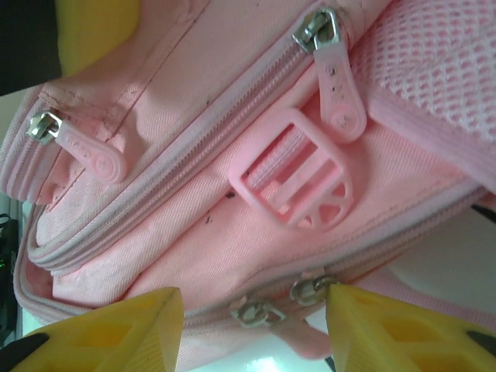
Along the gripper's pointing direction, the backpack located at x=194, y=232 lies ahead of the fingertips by 3 centimeters.
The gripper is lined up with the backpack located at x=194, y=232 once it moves 2 centimeters left and 1 centimeter up.
